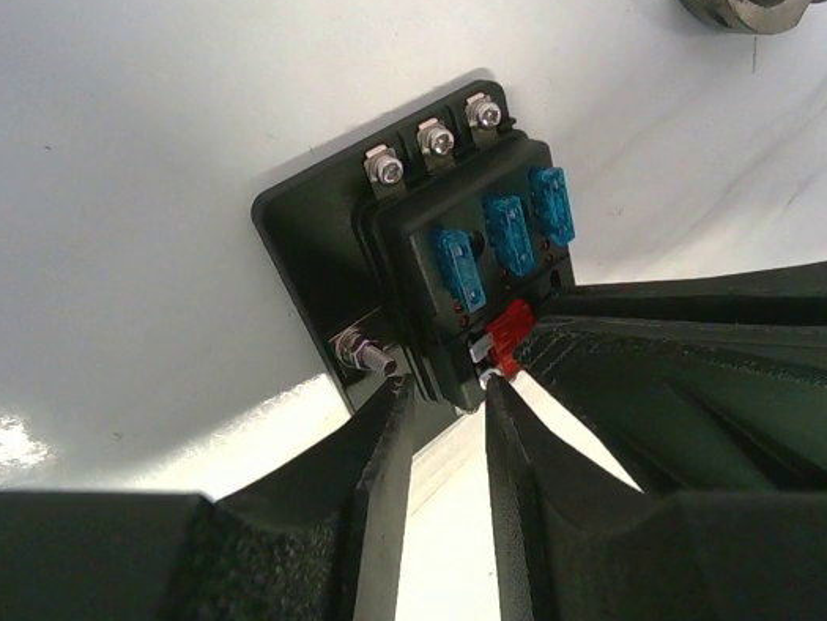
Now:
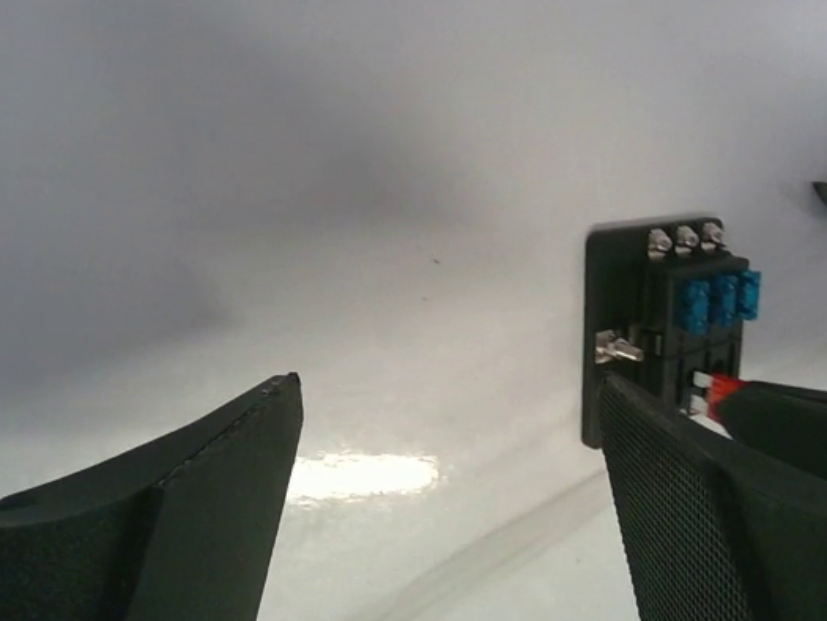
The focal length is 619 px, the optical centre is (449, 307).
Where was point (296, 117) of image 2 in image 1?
out of view
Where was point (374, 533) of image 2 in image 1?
out of view
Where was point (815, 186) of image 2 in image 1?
out of view
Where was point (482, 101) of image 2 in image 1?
out of view
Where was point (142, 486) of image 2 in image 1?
on the gripper
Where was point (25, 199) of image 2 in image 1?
out of view
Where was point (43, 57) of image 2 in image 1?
out of view
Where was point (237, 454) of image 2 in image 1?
on the gripper
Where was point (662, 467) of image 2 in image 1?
on the gripper
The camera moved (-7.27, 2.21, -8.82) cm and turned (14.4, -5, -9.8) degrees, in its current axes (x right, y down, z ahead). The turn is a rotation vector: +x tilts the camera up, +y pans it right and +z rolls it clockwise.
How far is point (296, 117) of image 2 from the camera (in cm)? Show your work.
Same point in image 1: out of view, so can't triangulate
Depth by eye ≈ 16.3 cm
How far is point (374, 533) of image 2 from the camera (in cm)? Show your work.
Same point in image 1: out of view, so can't triangulate
Depth by eye ≈ 20.1 cm
